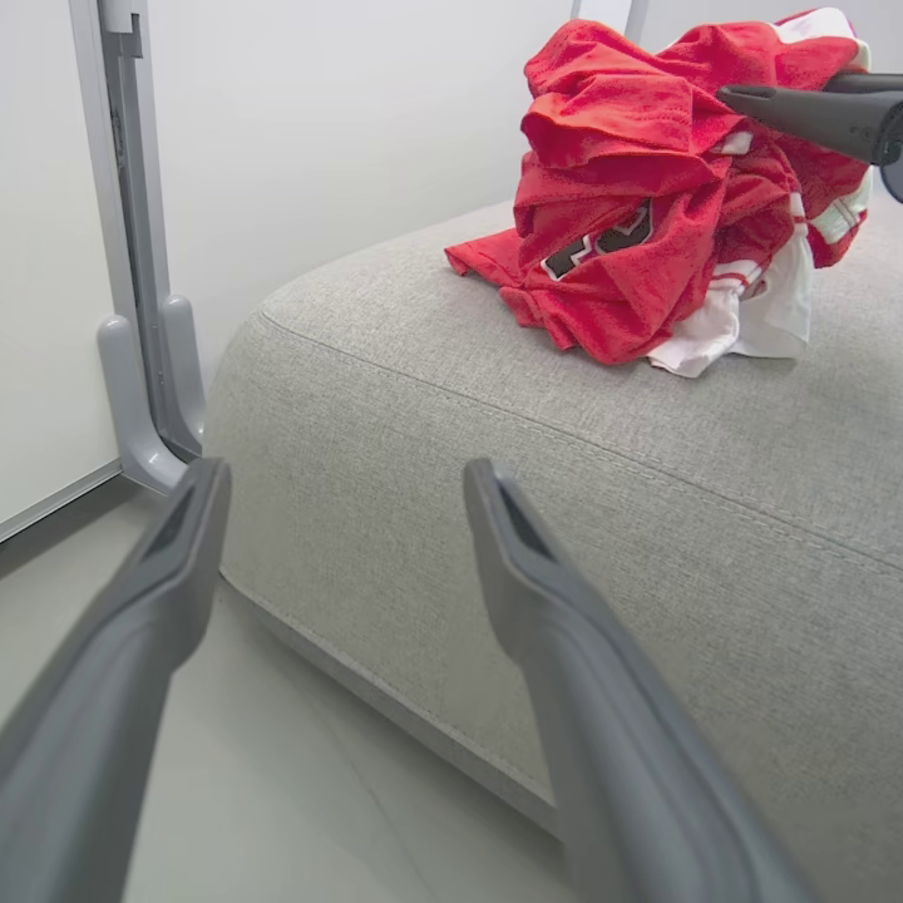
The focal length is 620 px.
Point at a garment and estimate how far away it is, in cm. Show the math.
Pixel: (654, 258)
Edge pixels: (516, 194), (866, 191)
Apparent size = sqrt((866 - 516)^2 + (194 - 191)^2) = 350 px
Actual size: about 17.1 cm
Distance = focal length * actual size / apparent size = 620 * 17.1 / 350 = 30.3 cm
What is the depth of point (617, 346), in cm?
30.7
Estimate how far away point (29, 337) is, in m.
0.553
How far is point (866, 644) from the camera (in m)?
0.234
